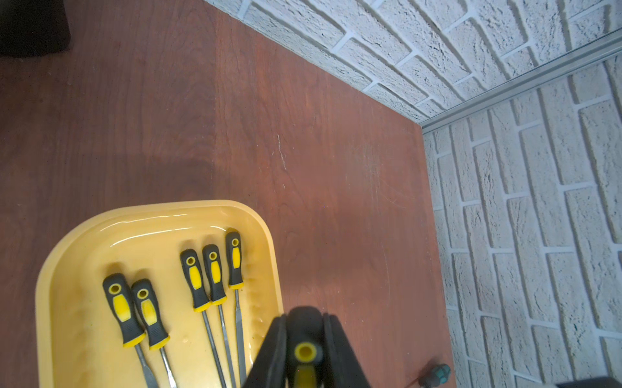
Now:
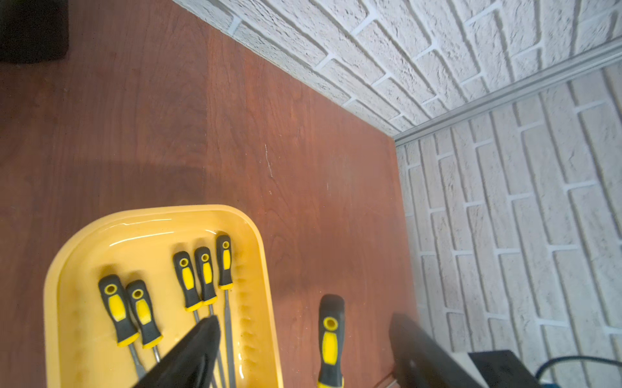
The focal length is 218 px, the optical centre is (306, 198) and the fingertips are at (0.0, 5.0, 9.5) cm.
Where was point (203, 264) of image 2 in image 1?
[211, 262]
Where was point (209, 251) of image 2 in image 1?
[218, 249]
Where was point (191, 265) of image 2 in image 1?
[198, 264]
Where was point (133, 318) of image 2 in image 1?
[139, 319]
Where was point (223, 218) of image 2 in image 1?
[232, 214]
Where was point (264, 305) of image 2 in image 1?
[274, 307]
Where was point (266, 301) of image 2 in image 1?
[276, 303]
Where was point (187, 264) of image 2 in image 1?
[194, 262]
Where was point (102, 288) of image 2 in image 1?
[106, 287]
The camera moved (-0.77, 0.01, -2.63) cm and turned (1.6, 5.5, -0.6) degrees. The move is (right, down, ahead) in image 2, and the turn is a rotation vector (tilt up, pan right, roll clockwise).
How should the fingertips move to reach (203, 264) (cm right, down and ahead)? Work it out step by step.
In image 1: (211, 262)
Lens distortion: small
With the camera's turn undone = (211, 262) rotated by (-1.6, -5.5, 0.6) degrees = (183, 271)
Shift in x = 183 - 203 = -20 px
Pixels from centre = 183 - 306 = -123 px
Depth = (focal length * move right - pixels from centre * move ahead) / shift = (218 * (-0.77) - (-123) * (-2.63)) / (-20) = (-167.86 - 323.49) / (-20) = -491.35 / (-20) = 24.6 cm
Right of the camera ~ -11.6 cm
Down from the camera ~ 7.0 cm
Offset = (right, down, depth) - fingertips = (-11.6, 7.0, 24.6) - (0.0, 5.0, 9.5) = (-11.6, 2.0, 15.1) cm
Would closing now pinch that exact spot? no
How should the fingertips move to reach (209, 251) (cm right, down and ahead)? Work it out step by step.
In image 1: (218, 249)
Lens distortion: small
With the camera's turn undone = (218, 249) rotated by (-1.6, -5.5, 0.6) degrees = (191, 257)
Shift in x = 191 - 209 = -18 px
Pixels from centre = 191 - 306 = -115 px
Depth = (focal length * move right - pixels from centre * move ahead) / shift = (218 * (-0.77) - (-115) * (-2.63)) / (-18) = (-167.86 - 302.45) / (-18) = -470.31 / (-18) = 26.1 cm
Right of the camera ~ -11.7 cm
Down from the camera ~ 6.0 cm
Offset = (right, down, depth) - fingertips = (-11.7, 6.0, 26.1) - (0.0, 5.0, 9.5) = (-11.7, 1.0, 16.6) cm
Would closing now pinch that exact spot? no
